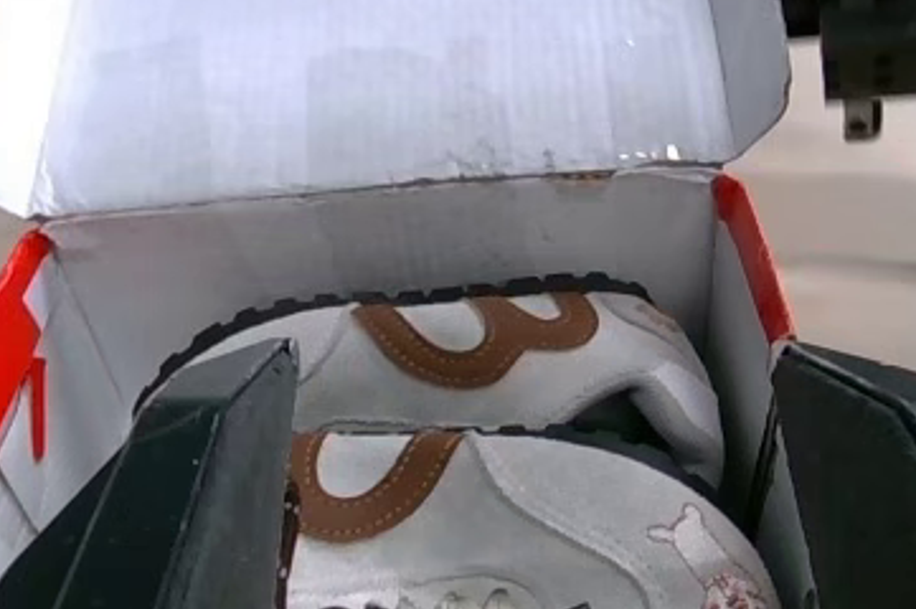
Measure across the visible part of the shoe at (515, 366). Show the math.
Real span: about 12.4 cm
Endpoints: (228, 329), (714, 392)
Span in pixels = sqrt((714 - 228)^2 + (392 - 329)^2) = 490 px
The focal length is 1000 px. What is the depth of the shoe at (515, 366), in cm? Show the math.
Depth = focal length * real span / span in pixels = 1000 * 12.4 / 490 = 25.3 cm
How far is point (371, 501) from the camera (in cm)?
20.9
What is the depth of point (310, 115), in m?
0.277
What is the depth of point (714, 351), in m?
0.265
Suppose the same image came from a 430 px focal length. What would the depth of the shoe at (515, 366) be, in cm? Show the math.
Depth = focal length * real span / span in pixels = 430 * 12.4 / 490 = 10.9 cm
